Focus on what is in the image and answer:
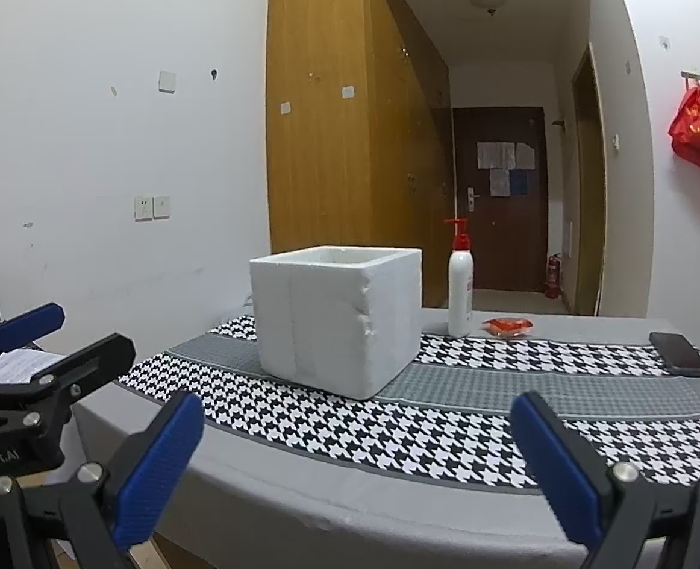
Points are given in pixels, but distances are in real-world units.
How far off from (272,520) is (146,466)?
245mm

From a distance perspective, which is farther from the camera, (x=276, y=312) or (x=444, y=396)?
(x=276, y=312)

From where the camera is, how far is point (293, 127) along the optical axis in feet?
5.80

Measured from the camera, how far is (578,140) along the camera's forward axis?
2.38 m

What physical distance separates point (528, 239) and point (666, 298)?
270.9cm

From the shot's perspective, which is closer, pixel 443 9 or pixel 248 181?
pixel 248 181

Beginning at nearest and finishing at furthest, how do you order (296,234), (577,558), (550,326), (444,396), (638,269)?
(577,558) < (444,396) < (550,326) < (638,269) < (296,234)

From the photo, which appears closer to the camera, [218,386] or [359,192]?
[218,386]

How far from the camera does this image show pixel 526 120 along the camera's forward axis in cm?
338.9

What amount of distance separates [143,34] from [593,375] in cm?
172.1

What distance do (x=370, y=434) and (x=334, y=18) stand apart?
1930mm

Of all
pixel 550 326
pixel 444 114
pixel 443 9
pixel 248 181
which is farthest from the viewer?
pixel 444 114

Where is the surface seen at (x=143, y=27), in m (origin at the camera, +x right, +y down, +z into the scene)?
(-0.824, -1.016, 1.023)

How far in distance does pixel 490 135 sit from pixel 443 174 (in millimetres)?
912

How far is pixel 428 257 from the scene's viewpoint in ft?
9.30

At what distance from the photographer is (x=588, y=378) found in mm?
410

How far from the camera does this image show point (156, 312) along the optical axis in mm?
1306

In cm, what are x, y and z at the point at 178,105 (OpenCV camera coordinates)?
(-72.0, -74.5, 129.1)

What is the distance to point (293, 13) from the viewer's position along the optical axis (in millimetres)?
1615

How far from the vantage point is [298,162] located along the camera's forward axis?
5.905ft

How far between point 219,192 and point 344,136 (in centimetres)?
64.3

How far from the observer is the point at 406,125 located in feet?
7.13

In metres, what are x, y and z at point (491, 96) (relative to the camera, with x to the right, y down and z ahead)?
(1.553, -2.087, 3.490)
